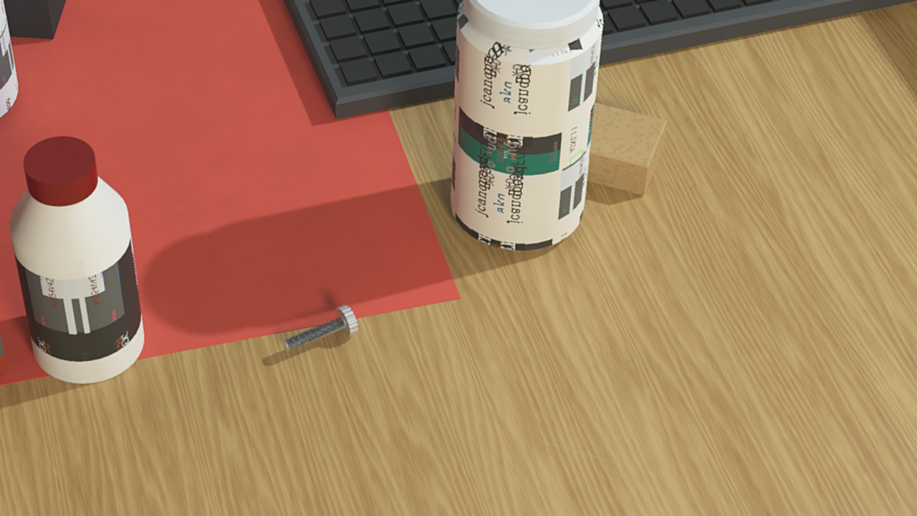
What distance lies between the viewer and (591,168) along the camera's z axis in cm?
98.3

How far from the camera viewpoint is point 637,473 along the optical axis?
0.86 m

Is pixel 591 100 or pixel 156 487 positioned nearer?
pixel 156 487

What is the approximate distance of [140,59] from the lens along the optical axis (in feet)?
3.44

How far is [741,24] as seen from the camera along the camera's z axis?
106.5 cm

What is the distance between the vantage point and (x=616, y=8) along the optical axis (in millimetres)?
1062

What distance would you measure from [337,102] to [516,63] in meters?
0.17

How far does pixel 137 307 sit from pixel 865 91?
1.356 feet

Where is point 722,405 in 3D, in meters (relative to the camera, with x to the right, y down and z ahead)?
(0.121, 0.067, 0.890)

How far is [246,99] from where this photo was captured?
1027mm

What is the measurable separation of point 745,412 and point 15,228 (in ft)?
1.10

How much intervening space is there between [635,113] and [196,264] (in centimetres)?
23.7

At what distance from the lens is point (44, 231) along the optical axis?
0.83 metres

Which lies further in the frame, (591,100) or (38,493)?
(591,100)

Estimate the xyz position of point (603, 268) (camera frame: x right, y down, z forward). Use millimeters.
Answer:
(71, 5, 949)

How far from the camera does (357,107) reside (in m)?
1.01

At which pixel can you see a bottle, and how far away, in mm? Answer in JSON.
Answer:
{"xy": [76, 265], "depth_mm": 834}

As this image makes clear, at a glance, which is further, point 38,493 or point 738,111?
point 738,111
